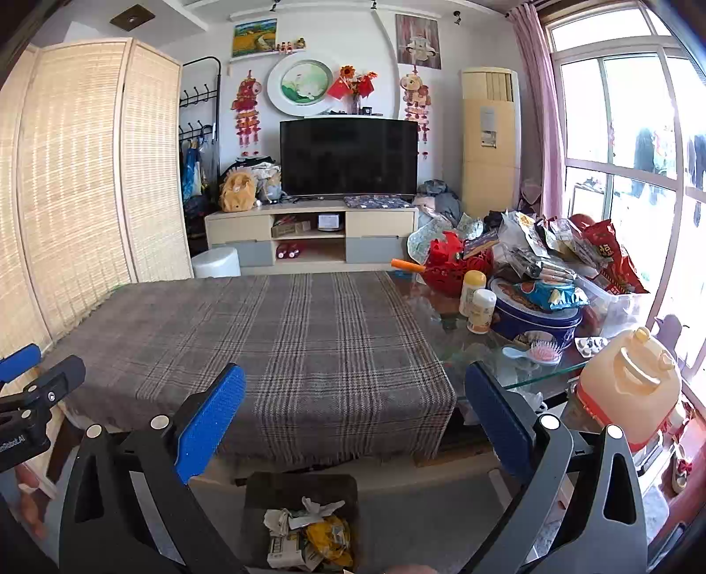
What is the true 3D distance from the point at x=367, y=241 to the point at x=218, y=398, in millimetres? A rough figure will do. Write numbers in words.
One thousand seven hundred sixty millimetres
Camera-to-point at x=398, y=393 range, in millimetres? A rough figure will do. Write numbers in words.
Three hundred eighty millimetres
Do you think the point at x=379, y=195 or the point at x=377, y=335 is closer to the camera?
The point at x=377, y=335
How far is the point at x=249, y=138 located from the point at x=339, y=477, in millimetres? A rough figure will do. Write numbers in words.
Two thousand three hundred seventy-six millimetres
